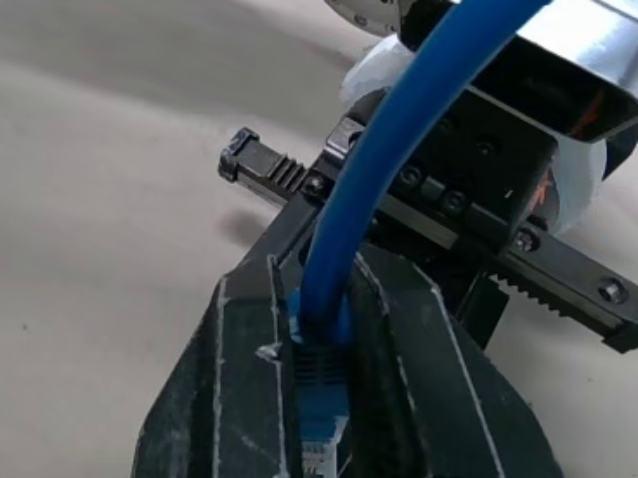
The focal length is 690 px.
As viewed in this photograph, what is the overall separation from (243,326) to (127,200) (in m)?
0.117

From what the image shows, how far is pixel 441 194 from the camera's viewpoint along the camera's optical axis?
0.133 meters

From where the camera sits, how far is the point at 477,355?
72 millimetres

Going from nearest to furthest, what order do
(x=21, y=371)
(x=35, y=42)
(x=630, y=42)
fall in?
(x=630, y=42), (x=21, y=371), (x=35, y=42)

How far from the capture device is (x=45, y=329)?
0.146 m

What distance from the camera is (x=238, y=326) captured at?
0.235ft

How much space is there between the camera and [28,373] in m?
0.139

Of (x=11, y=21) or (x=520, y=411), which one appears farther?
(x=11, y=21)

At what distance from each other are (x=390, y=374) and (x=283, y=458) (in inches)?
0.58

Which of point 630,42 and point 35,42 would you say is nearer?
point 630,42

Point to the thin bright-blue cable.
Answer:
[515,7]

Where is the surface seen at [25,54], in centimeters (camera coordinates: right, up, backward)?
(-9.1, 5.7, -19.9)

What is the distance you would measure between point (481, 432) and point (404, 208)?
0.072 m

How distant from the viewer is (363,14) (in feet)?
0.664

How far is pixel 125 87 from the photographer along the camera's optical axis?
207 millimetres

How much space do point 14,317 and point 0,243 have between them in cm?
2.1

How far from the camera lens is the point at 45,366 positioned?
0.141 m

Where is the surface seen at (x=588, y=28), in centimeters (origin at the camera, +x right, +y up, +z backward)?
(3.9, 3.0, -10.1)
